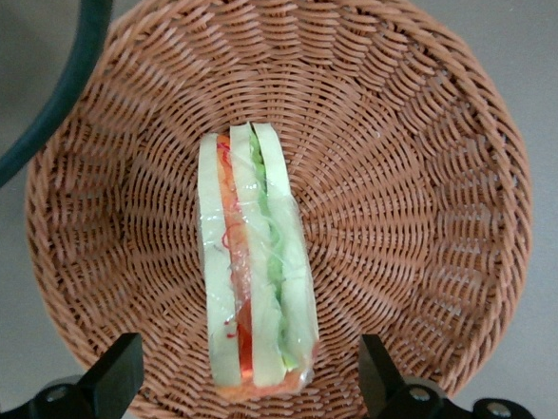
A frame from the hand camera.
Input: Seen from the camera, which is farther off, the basket seen at (x=430, y=179) or the wrapped sandwich seen at (x=254, y=284)? Return JSON.
Output: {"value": "basket"}
Input: Seen from the camera, which is farther off, the surface at (x=294, y=187) or the surface at (x=471, y=96)? Return JSON.
Output: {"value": "surface at (x=294, y=187)"}
Input: Seen from the camera, which is farther off, the surface at (x=246, y=288) or the surface at (x=319, y=218)? Return JSON.
Output: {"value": "surface at (x=319, y=218)"}
Input: Seen from the camera, which is farther off, the surface at (x=273, y=369) or the surface at (x=161, y=333)? Return JSON.
Output: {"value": "surface at (x=161, y=333)"}
Input: Not the pixel distance, the real one: how far is the wrapped sandwich seen at (x=254, y=284) from the basket seen at (x=430, y=179), in inches? Round it. Return JSON.
Output: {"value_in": 6}
Input: How far from the surface at (x=471, y=96) is the surface at (x=319, y=218), in inches? Round it. Return JSON.
Output: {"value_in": 4}
Input: What is the distance between the camera and the surface at (x=409, y=249), in inches? Round it. Return JSON.
Output: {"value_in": 10}
Input: Straight-line distance, the surface at (x=161, y=333) to the surface at (x=273, y=369), in inches? Round it. Return JSON.
Output: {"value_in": 5}
